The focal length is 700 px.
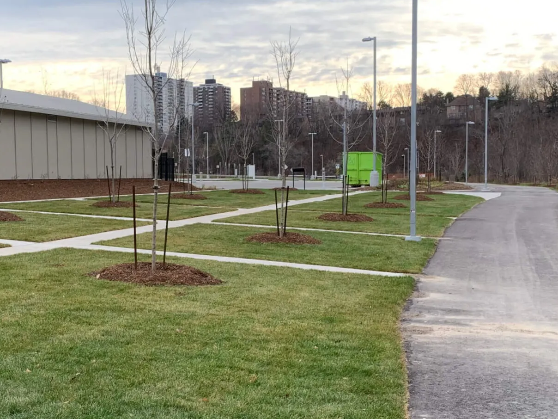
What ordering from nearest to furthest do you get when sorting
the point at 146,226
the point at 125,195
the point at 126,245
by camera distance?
1. the point at 126,245
2. the point at 146,226
3. the point at 125,195

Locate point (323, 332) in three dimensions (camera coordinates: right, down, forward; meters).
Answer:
(0.50, 1.42, 8.16)

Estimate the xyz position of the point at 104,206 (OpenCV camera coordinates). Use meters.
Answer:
(-6.54, -0.12, 25.55)

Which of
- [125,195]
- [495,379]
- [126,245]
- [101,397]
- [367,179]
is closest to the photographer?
[101,397]

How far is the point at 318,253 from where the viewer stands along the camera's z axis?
15.2 metres

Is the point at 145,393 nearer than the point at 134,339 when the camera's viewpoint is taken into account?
Yes

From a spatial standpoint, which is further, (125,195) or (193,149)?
(193,149)

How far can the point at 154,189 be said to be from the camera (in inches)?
440

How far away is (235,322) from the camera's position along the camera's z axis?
840cm

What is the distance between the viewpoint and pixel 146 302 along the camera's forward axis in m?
9.20

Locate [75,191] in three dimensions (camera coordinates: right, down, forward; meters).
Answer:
(-10.65, -0.93, 35.72)

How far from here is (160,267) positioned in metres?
11.4

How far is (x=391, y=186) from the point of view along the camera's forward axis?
51.8 meters

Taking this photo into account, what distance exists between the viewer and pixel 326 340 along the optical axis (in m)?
7.79

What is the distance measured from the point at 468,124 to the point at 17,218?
174ft

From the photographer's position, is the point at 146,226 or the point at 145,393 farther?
the point at 146,226

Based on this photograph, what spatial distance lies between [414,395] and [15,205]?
875 inches

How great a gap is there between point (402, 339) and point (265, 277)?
384cm

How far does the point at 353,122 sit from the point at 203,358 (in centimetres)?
4967

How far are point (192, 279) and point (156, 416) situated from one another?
5792 mm

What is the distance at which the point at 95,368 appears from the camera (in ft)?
20.4

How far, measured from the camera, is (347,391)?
6090 millimetres

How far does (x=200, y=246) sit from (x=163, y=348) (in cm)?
859
